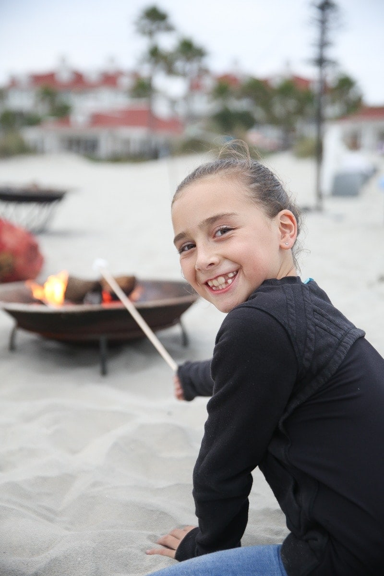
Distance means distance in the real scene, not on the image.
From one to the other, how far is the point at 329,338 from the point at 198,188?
54 cm

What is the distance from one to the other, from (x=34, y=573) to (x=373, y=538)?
1.02 m

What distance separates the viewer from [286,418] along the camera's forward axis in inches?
54.5

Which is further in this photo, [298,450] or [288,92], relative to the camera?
[288,92]

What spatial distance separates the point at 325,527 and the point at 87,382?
7.30 ft

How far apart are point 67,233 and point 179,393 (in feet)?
24.5

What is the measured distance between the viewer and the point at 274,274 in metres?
1.58

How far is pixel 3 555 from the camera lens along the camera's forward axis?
5.87 ft

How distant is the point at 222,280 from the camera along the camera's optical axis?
1581mm

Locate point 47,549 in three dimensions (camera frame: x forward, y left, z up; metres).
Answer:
(1.81, 0.46, -0.83)

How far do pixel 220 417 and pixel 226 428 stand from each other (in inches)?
1.2

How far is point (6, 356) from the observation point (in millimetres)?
3732

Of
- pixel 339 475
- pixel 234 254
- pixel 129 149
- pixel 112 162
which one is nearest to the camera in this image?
pixel 339 475

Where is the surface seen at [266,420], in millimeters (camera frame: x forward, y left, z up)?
(1359, -177, -317)

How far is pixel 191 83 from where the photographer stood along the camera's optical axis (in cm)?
4925

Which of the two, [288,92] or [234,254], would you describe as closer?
[234,254]

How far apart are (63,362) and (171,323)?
74 centimetres

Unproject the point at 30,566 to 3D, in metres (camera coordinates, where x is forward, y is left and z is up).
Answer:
(1.73, 0.49, -0.85)

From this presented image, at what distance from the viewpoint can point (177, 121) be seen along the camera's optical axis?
48.9 metres

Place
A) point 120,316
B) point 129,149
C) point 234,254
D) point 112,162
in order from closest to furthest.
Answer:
point 234,254, point 120,316, point 112,162, point 129,149

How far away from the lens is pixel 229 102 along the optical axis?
155 feet

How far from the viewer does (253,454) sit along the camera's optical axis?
140 cm
